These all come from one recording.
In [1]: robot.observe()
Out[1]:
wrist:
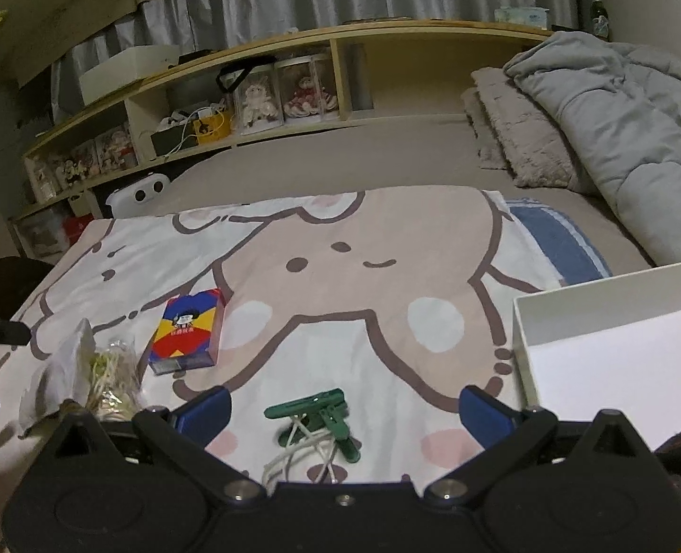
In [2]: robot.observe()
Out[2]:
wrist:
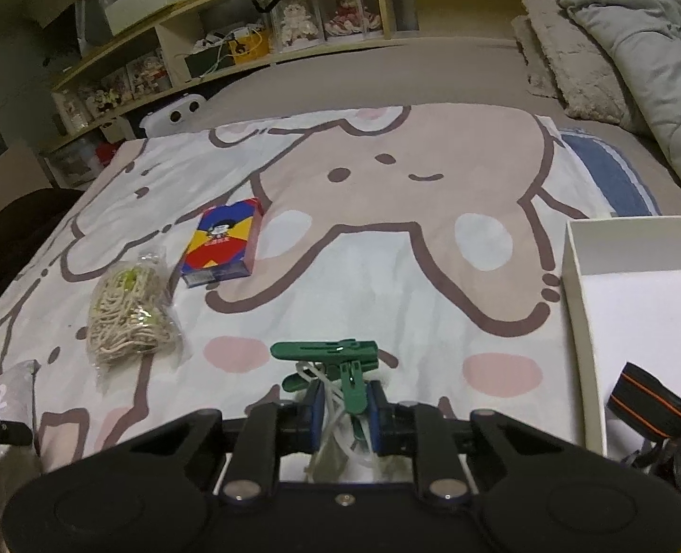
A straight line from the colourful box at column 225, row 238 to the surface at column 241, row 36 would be 98.0 cm long.
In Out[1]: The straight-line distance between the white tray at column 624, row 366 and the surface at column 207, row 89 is 140.4 cm.
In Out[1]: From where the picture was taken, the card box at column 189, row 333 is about 28.4 cm away.
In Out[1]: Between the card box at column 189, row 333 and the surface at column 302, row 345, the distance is 10.1 cm.
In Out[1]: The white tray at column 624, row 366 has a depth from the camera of 18.6 cm.
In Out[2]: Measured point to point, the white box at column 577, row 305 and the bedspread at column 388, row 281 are 12.8 cm apart.
